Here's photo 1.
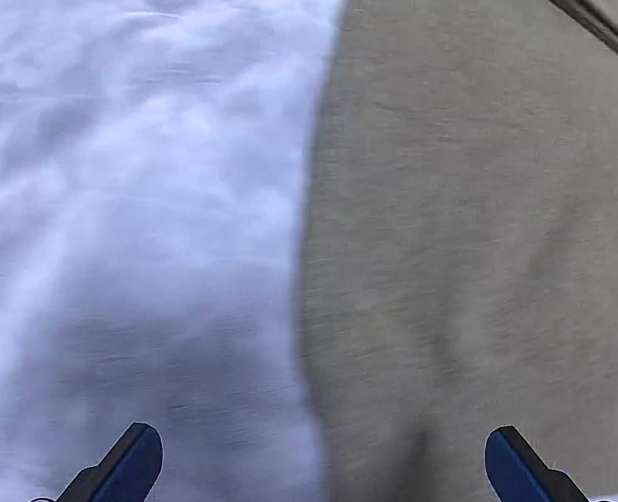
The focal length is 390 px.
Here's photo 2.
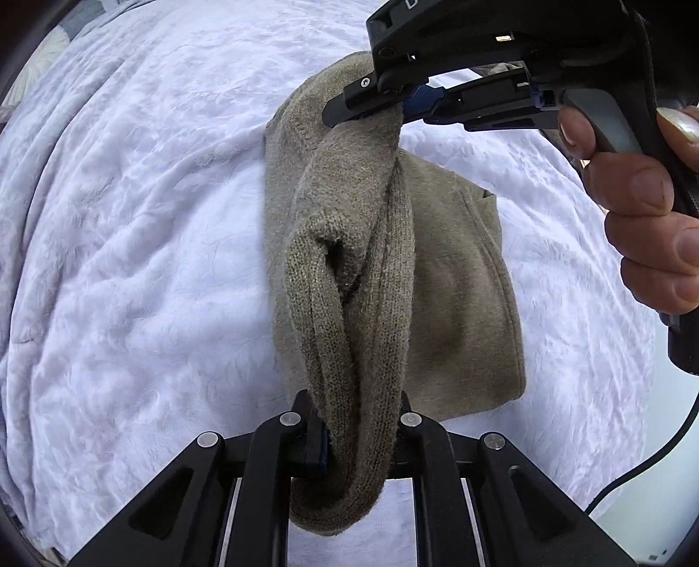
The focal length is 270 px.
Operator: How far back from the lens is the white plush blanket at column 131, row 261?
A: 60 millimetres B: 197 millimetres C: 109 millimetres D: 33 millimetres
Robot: B
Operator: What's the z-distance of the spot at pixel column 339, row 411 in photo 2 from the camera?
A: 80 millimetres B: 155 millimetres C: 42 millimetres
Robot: A
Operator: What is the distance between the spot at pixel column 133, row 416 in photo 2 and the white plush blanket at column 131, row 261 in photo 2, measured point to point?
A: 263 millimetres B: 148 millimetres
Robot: B
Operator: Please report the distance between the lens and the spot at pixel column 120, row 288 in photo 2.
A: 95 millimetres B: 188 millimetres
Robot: B
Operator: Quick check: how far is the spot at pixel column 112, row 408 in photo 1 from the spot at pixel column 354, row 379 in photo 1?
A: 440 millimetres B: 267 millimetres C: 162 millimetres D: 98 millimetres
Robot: D
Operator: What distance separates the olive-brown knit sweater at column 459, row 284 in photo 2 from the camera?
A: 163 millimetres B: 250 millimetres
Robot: B
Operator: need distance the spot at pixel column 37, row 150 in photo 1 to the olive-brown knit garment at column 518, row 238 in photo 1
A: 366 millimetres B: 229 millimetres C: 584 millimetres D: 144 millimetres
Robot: B
